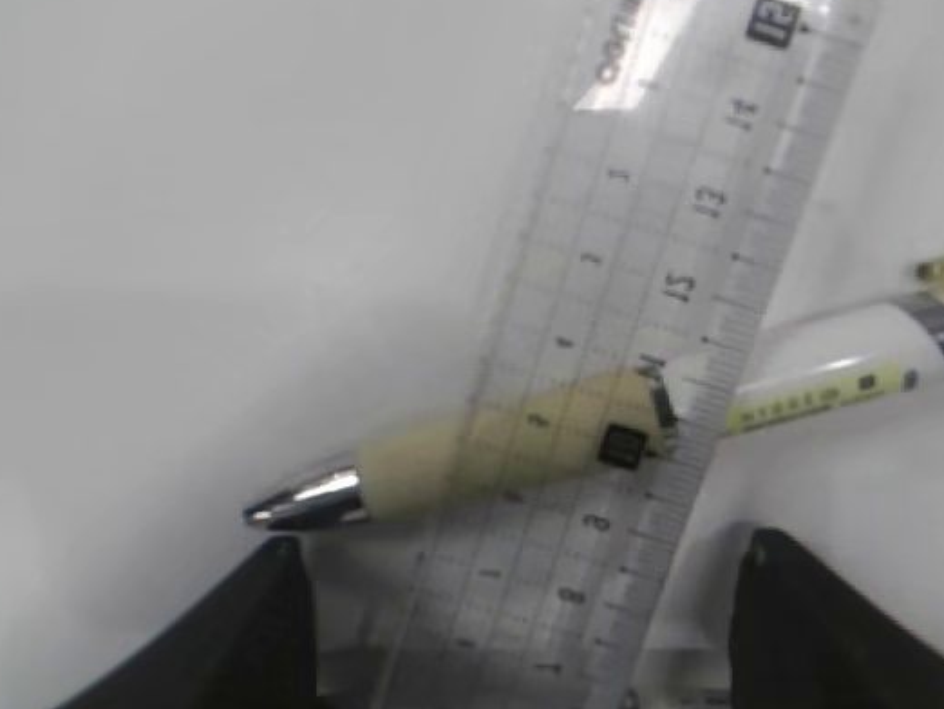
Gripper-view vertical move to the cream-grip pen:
up
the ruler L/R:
right
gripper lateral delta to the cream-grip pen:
right: 4.6 cm
